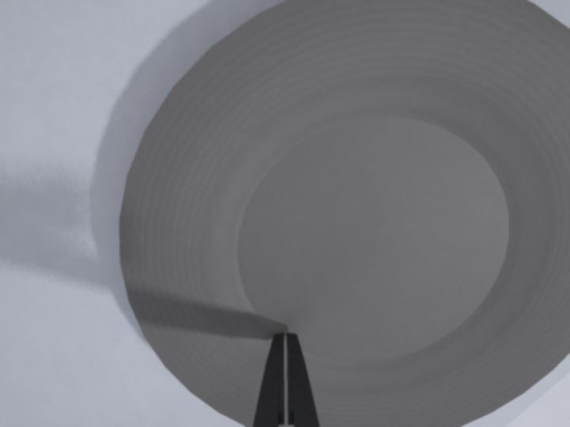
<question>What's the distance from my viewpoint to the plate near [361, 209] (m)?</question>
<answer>0.147 meters</answer>
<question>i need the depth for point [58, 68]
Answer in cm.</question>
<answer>12.8 centimeters</answer>
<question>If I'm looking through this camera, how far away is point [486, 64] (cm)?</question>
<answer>12.2 centimeters</answer>
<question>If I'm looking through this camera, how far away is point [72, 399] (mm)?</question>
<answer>182 millimeters</answer>
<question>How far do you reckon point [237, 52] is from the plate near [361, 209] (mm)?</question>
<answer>72 millimeters</answer>
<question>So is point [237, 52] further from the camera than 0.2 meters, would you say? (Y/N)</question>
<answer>N</answer>
